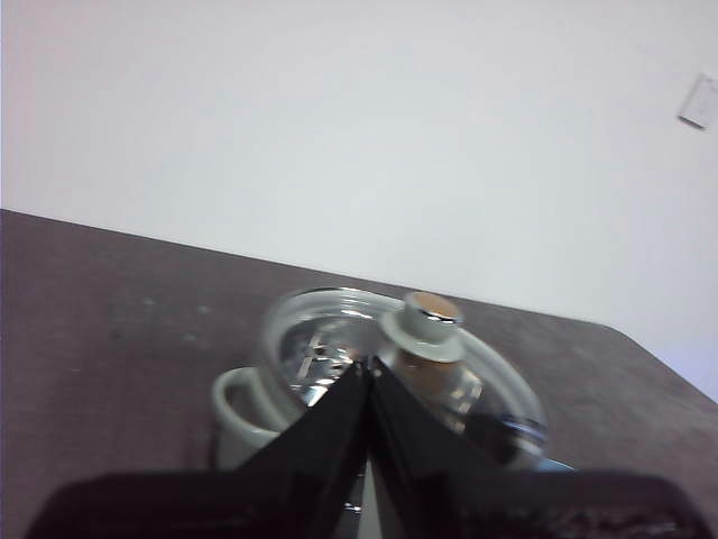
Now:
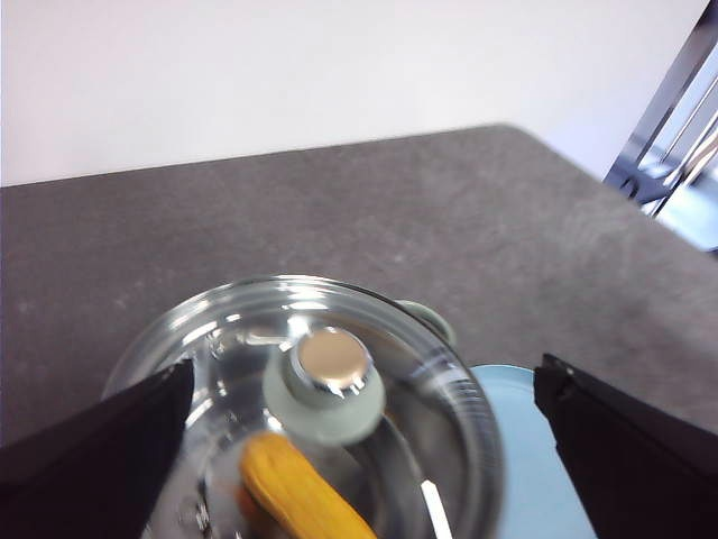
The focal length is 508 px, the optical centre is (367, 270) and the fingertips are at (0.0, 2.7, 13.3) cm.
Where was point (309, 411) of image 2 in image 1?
[412, 336]
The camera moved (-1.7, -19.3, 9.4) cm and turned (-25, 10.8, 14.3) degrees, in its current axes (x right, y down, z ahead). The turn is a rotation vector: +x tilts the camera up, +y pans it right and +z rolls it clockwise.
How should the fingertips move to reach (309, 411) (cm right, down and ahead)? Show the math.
Same point in image 1: (412, 336)
Lens distortion: small
Without the rotation = (412, 336) rotated by (25, -10.8, -14.3) degrees = (302, 109)
Parallax in y = 109 - 411 = -302 px
Pixels from centre = 109 - 270 = -161 px
Depth = (focal length × move down - pixels from centre × move ahead) / parallax = (508 × (-19.3) - (-161) × 9.4) / (-302) = (-9804.4 - (-1513.4)) / (-302) = -8291 / (-302) = 27.5 cm
Right of the camera = (x - centre x) × depth / focal length = (309 - 367) × 27.5 / 508 = -3.1 cm
Down from the camera = (y - centre y) × depth / focal length = (411 - 270) × 27.5 / 508 = 7.6 cm
From the fingertips = (right, down, depth) - fingertips = (-3.1, 7.6, 27.5) - (0.0, 2.7, 13.3) = (-3.1, 4.9, 14.2) cm
Between the fingers? no
